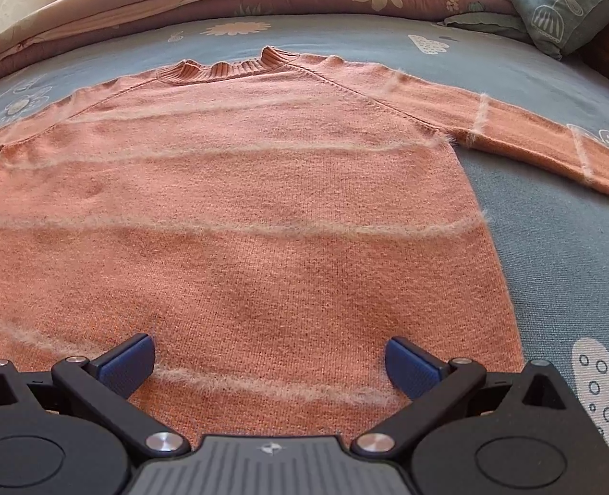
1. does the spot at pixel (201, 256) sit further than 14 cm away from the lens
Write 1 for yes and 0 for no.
1
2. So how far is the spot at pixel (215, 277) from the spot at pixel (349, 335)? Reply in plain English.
Somewhere around 7 cm.
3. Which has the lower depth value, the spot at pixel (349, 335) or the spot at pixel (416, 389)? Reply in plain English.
It looks like the spot at pixel (416, 389) is nearer.
